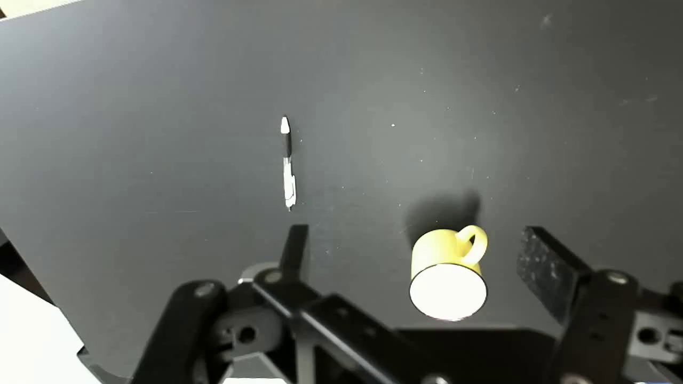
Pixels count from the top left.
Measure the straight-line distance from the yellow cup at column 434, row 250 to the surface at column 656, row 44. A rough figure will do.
13 inches.
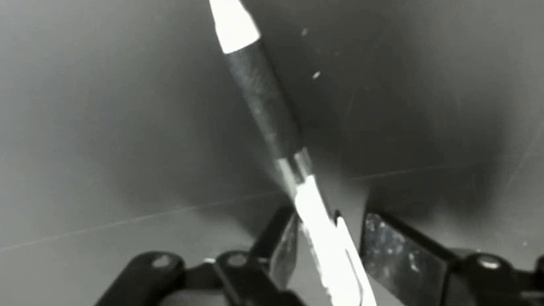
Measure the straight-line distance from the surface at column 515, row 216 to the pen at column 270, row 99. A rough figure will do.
4 inches.
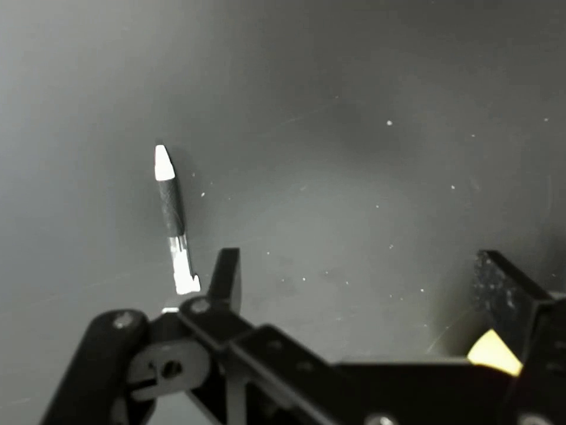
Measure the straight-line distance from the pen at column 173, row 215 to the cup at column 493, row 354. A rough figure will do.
9 inches.
